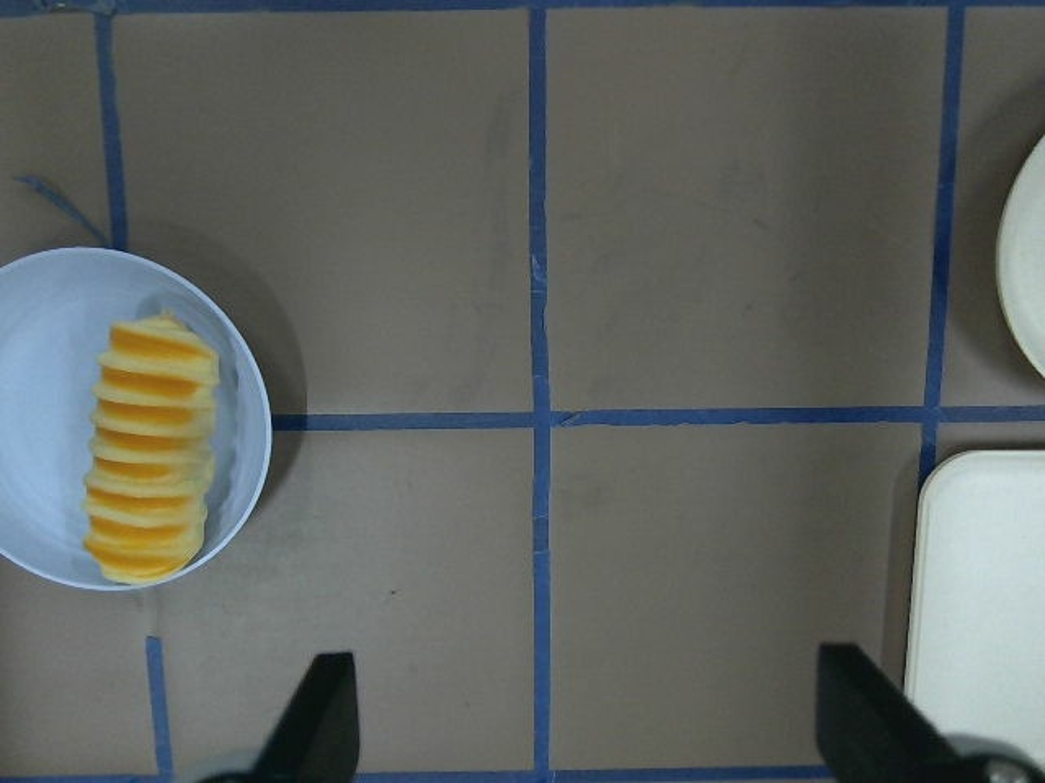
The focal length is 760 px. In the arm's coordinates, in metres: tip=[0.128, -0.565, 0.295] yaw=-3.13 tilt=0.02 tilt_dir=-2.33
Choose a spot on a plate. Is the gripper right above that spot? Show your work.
Plate: at (973, 681)
Where the gripper would land: (544, 444)
Error right in the picture ~ 0.272 m
Error up in the picture ~ -0.160 m
Picture right, in the arm's axes = (cos(yaw), sin(yaw)) = (cos(-3.13), sin(-3.13)) = (-1.000, -0.012)
Picture up, in the arm's axes = (-sin(yaw), cos(yaw)) = (0.012, -1.000)
Move = error right * picture right + error up * picture up = 0.272 * (-1.000, -0.012) + (-0.160) * (0.012, -1.000) = (-0.274, 0.157) m
Goal = tip + move = (0.128, -0.565) + (-0.274, 0.157) = (-0.146, -0.408) m
Distance to move = sqrt((-0.274)**2 + 0.157**2) = 0.316 m
Lined up (within 0.02 m)? 0.316 >= 0.02, so no
